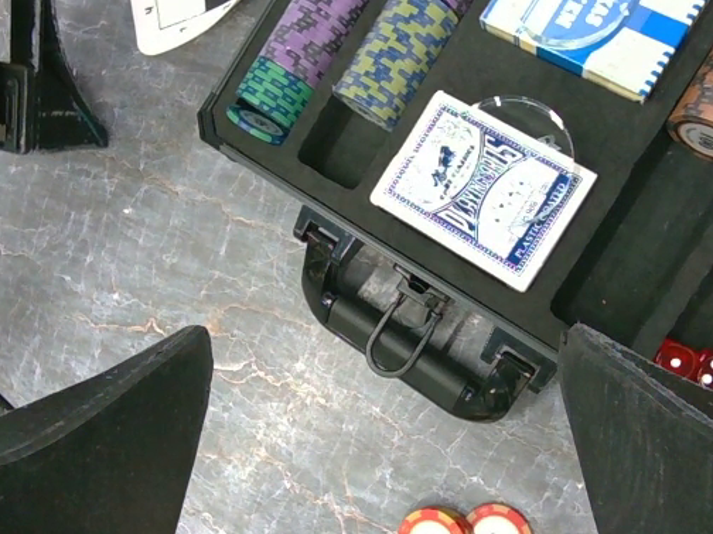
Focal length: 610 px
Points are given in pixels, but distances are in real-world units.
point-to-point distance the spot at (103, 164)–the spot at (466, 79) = 269mm
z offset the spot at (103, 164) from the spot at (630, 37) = 162mm
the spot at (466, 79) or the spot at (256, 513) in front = the spot at (466, 79)
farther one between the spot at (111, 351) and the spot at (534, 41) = the spot at (111, 351)
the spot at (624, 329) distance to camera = 290mm
